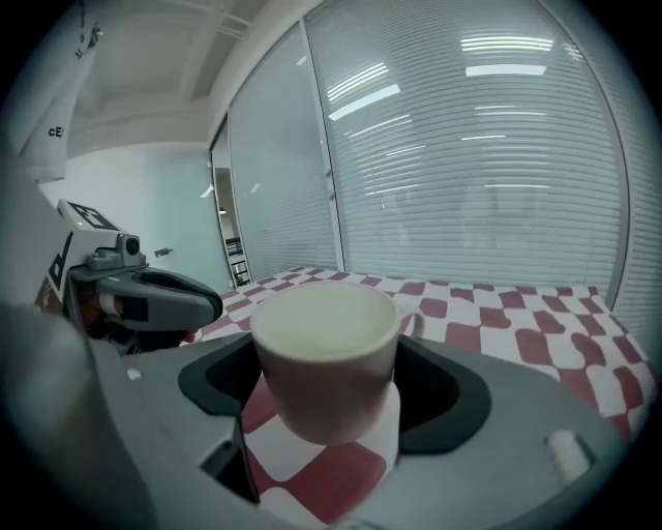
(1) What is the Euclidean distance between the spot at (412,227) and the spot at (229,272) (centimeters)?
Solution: 248 cm
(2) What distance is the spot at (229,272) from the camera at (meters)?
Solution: 2.15 m
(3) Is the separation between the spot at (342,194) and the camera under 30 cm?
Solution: Nope
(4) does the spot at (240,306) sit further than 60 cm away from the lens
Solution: Nope
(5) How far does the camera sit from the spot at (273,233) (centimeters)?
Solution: 98 cm
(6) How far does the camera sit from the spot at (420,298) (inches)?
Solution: 14 in
